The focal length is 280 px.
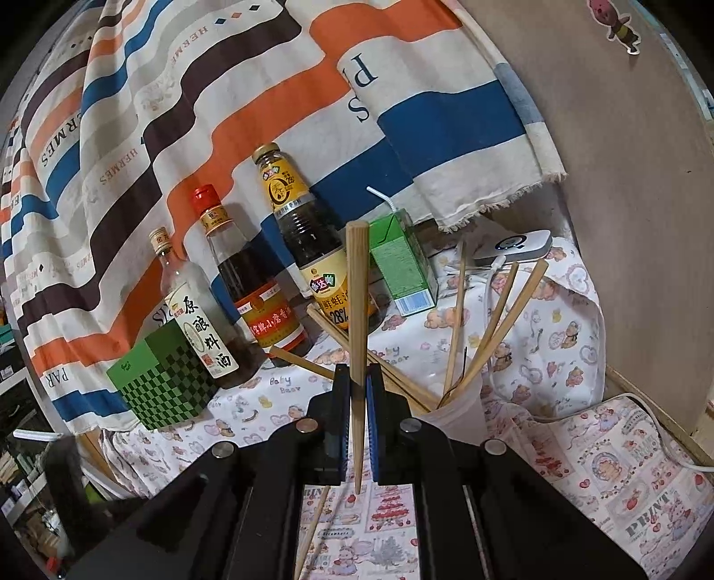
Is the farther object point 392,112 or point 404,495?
point 404,495

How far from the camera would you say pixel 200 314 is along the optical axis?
324 mm

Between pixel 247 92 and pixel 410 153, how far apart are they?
22.9 centimetres

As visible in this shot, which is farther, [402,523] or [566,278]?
[566,278]

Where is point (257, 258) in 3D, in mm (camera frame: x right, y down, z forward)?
(-126, -53, 326)

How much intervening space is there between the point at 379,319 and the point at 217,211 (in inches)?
9.51

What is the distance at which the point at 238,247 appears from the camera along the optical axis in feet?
1.022

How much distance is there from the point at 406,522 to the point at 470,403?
13.8 centimetres

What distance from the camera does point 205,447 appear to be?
36.2 cm

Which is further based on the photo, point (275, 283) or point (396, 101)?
point (275, 283)

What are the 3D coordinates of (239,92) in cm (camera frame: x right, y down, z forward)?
(-14.7, -26.0, 24.4)

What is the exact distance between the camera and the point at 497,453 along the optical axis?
6.1 cm

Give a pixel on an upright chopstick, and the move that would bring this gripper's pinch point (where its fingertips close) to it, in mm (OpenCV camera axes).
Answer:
(357, 304), offset (-1, -35, -38)

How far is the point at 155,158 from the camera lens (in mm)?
283

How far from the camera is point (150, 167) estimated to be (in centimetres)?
33.4

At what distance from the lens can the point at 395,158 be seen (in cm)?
28.9

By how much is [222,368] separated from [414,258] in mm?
296

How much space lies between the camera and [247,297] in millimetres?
311
